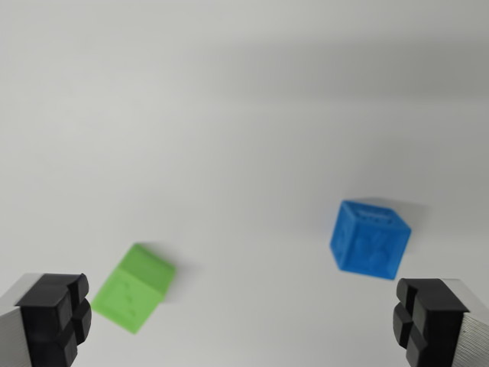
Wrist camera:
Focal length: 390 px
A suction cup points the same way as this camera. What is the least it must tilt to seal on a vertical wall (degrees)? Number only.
74
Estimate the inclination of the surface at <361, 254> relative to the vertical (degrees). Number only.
86
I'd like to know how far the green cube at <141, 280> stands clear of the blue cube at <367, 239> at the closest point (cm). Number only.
16.9
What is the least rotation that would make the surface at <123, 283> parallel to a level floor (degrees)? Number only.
7
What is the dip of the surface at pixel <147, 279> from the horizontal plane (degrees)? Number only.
89
